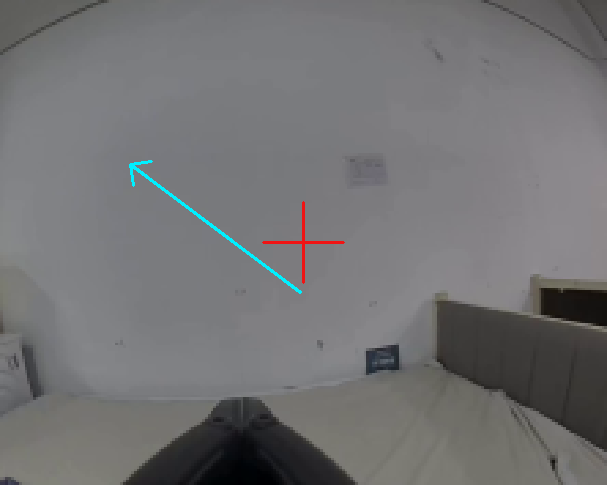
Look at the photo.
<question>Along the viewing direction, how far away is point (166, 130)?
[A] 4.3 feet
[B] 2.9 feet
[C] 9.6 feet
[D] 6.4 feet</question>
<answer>A</answer>
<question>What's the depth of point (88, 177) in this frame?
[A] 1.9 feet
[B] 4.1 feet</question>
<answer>B</answer>
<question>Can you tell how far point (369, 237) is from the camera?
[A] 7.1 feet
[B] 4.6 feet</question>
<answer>B</answer>
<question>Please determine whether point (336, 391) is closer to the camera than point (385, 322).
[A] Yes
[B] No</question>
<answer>A</answer>
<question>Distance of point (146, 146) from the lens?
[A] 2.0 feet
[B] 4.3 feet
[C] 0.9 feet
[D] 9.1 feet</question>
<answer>B</answer>
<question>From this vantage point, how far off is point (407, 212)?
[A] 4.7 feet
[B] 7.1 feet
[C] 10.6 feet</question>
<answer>A</answer>
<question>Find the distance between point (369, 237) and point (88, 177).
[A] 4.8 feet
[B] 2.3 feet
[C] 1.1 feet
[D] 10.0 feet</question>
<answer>A</answer>
